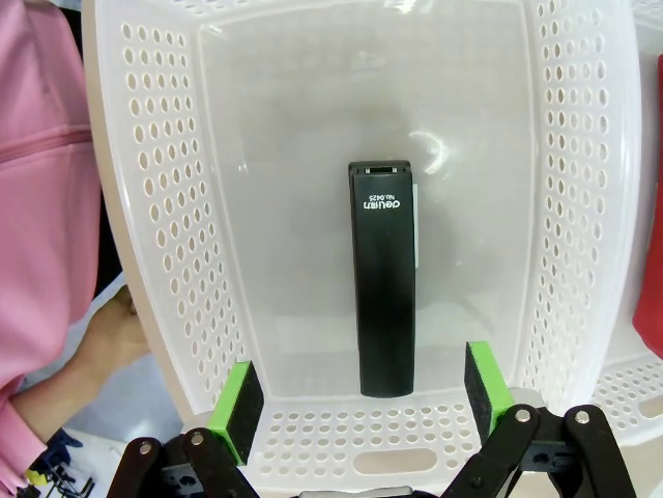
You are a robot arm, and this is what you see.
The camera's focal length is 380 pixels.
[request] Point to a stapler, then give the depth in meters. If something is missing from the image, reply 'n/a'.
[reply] (382,276), 0.173 metres
